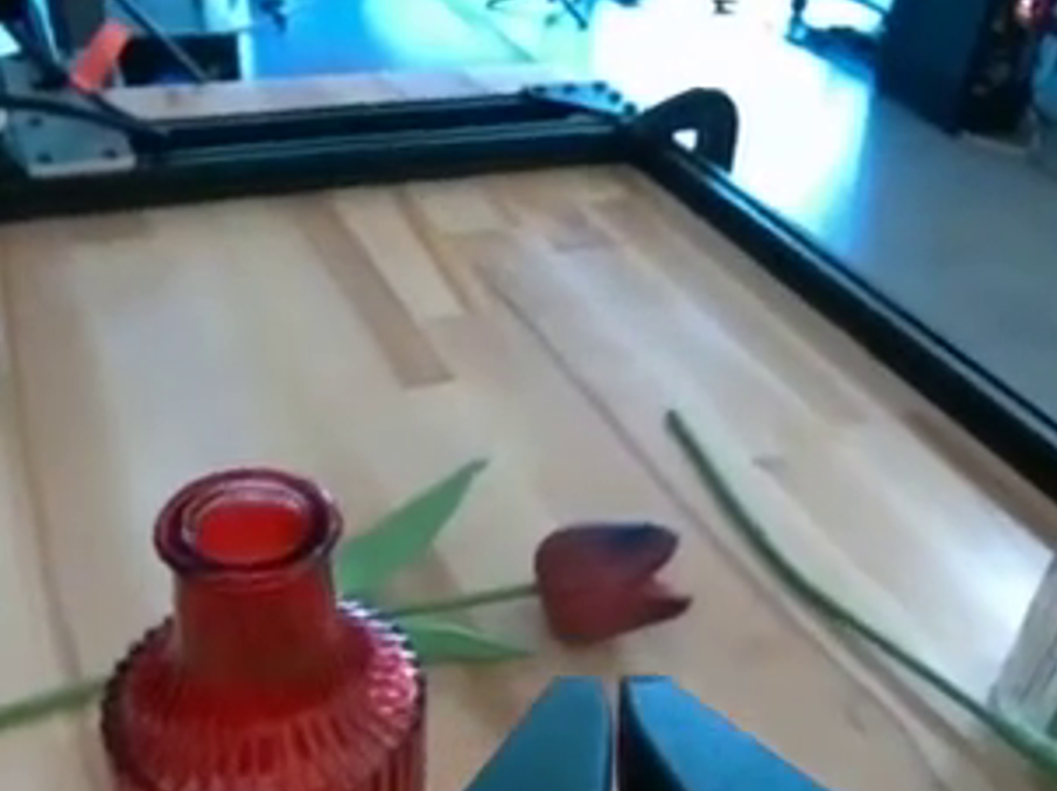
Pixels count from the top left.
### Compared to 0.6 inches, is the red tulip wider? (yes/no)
yes

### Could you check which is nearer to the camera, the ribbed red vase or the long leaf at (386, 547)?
the ribbed red vase

